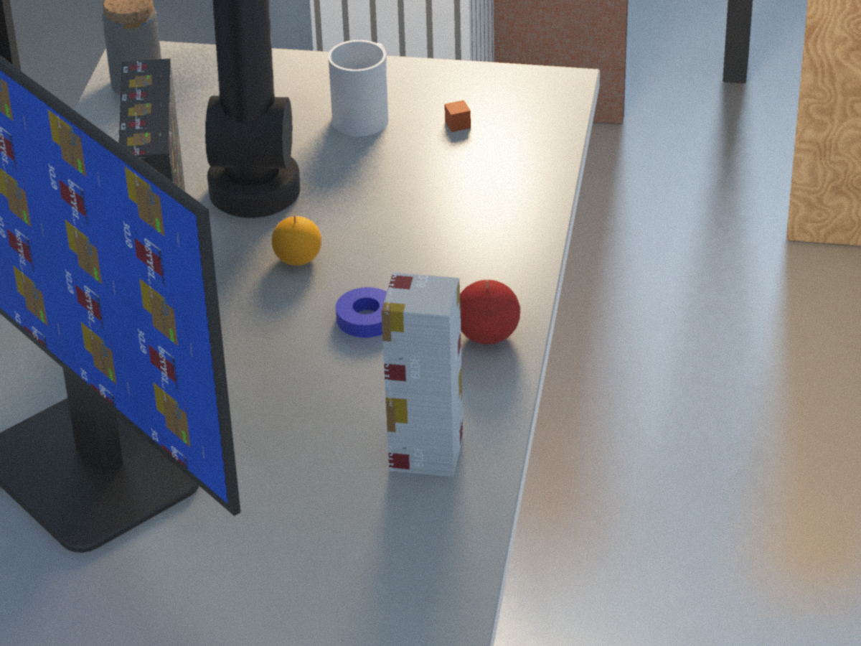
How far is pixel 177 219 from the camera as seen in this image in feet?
6.569

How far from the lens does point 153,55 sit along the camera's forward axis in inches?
118.37

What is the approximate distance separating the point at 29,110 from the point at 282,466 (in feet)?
1.704

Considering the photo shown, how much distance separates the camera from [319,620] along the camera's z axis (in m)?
2.273

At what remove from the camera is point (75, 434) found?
2.451 meters

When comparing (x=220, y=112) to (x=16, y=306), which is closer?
(x=16, y=306)

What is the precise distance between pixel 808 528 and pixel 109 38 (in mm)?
1456

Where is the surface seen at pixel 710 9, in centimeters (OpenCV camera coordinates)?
(62.1, -69.4, 499.4)

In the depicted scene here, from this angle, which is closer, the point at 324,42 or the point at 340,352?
the point at 340,352

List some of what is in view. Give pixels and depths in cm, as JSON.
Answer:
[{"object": "mug", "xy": [359, 87], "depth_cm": 290.7}, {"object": "cube", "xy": [458, 115], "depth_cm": 294.3}]

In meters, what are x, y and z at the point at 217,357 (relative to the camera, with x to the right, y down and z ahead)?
(-0.195, 0.031, 2.062)

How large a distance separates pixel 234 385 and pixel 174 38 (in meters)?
2.514

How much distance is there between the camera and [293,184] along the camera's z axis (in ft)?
9.249

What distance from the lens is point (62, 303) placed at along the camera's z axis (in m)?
2.294

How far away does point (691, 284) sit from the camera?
4220 millimetres

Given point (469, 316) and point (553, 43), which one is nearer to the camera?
point (469, 316)

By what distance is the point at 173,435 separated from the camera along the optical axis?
221.7cm

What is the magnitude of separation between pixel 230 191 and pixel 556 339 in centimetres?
139.8
